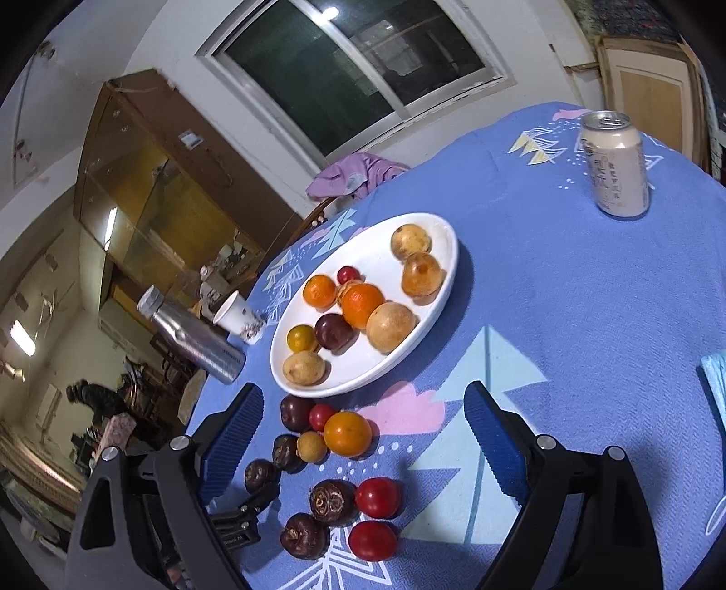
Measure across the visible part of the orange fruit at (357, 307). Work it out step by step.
Actual span ≈ 4.4 cm
Opposite edges: (347, 321), (373, 285)
Apparent span = sqrt((373 - 347)^2 + (321 - 285)^2) = 44 px
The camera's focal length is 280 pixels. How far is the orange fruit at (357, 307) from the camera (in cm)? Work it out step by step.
Distance from the camera = focal length * actual span / apparent span = 280 * 4.4 / 44 = 28.0 cm
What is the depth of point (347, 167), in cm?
105.1
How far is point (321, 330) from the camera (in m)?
0.280
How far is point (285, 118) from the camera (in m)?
1.227
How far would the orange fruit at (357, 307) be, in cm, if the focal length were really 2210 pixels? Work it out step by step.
Distance from the camera = focal length * actual span / apparent span = 2210 * 4.4 / 44 = 221.0 cm
